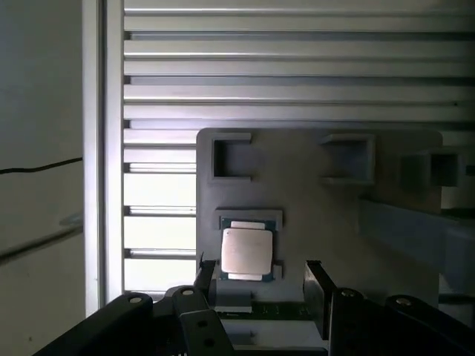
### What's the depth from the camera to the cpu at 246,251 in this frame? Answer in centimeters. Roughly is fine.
about 25 centimeters

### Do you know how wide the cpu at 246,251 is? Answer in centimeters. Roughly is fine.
about 4 centimeters

